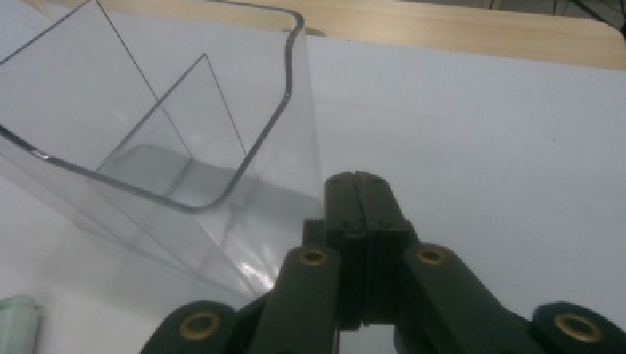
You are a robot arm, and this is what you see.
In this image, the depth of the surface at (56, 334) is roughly 15.7 cm.
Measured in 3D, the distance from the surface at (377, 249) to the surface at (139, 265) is 14.0 cm.
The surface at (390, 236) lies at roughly 7.6 cm from the camera.
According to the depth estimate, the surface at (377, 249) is 7.7 cm from the camera.
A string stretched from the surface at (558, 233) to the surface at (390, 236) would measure 13.0 cm.
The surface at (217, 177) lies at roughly 19.8 cm from the camera.
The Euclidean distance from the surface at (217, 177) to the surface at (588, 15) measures 176.8 cm.
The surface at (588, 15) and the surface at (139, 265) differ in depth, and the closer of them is the surface at (139, 265).
